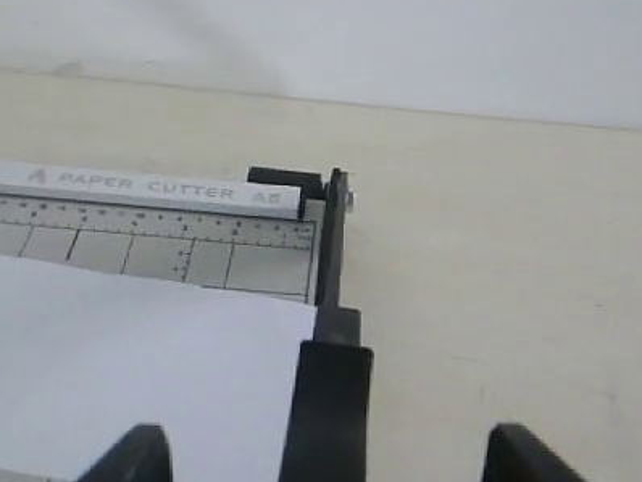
lateral correction for the paper at (x=42, y=358): Left.
axial distance tip to the paper at (x=42, y=358): 212 mm.
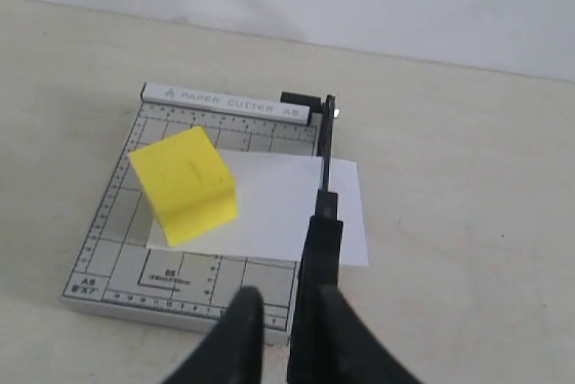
lateral correction for the yellow cube at (x=187, y=182): Left.
axial distance tip to the yellow cube at (x=187, y=182): 253 mm.
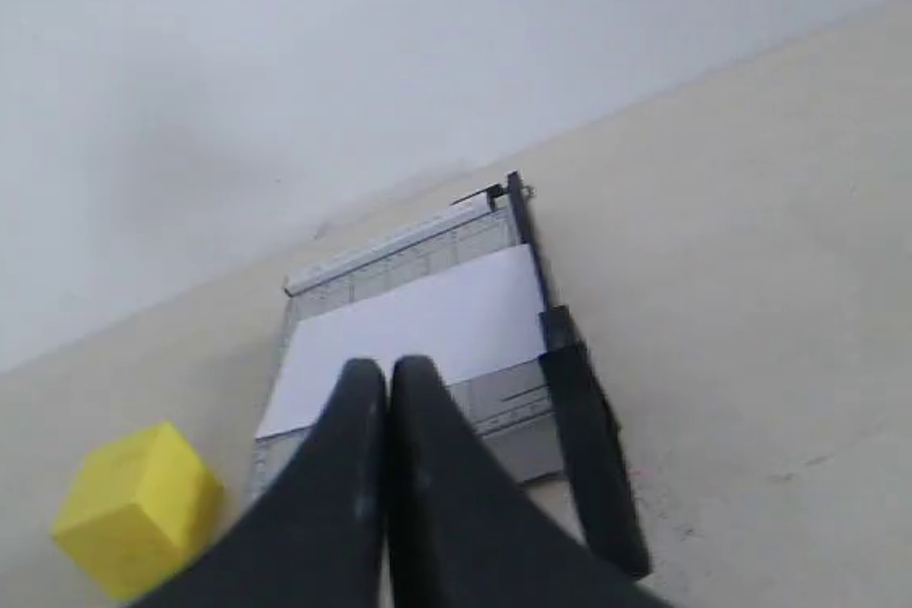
lateral correction for the paper at (x=468, y=316): Right.
axial distance tip to the yellow cube at (x=141, y=505): 241 mm.
